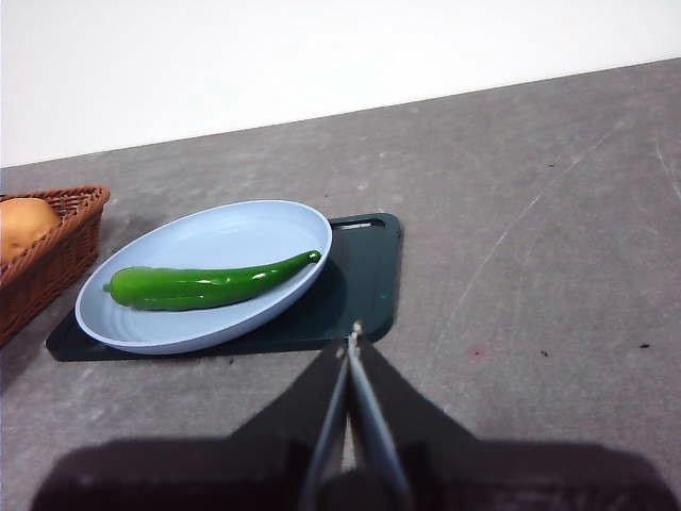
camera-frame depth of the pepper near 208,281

about 13.8 inches

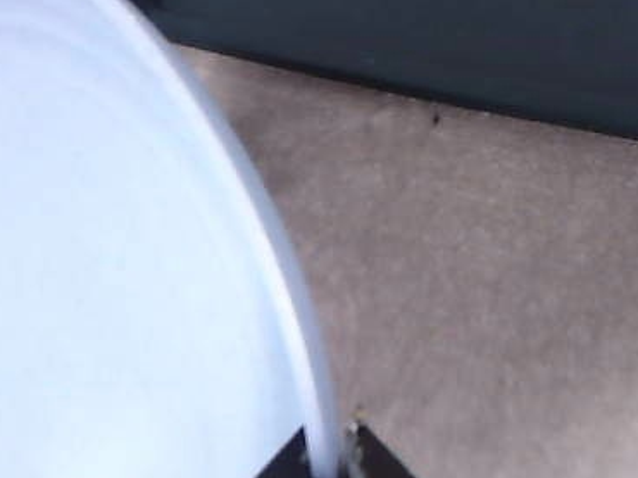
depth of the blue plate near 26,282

about 7.0 inches

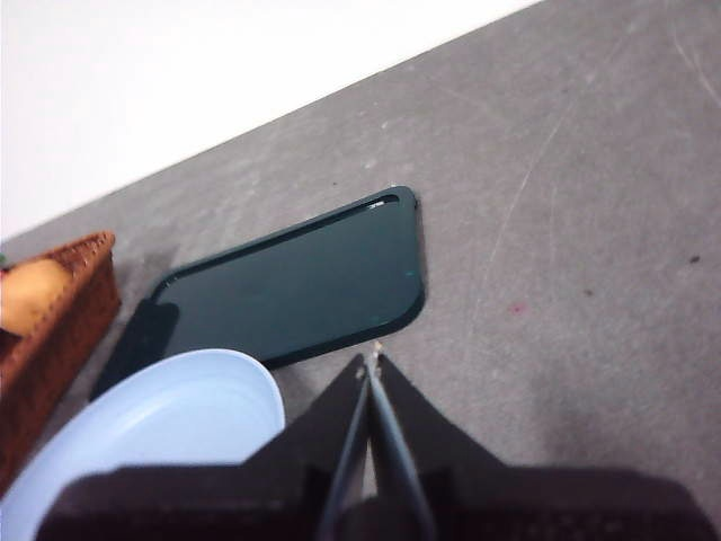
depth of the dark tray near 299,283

about 15.4 inches

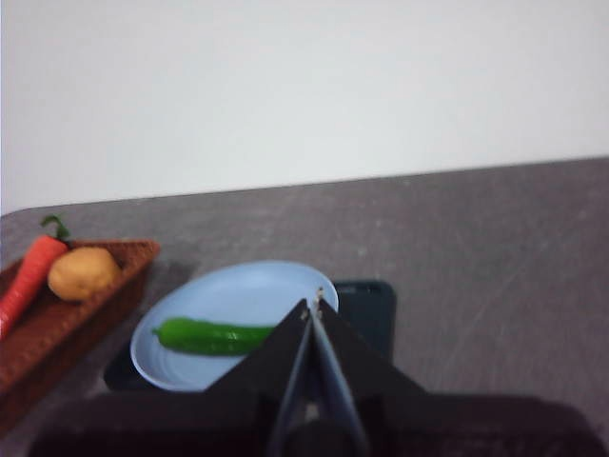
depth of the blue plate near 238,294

about 19.4 inches

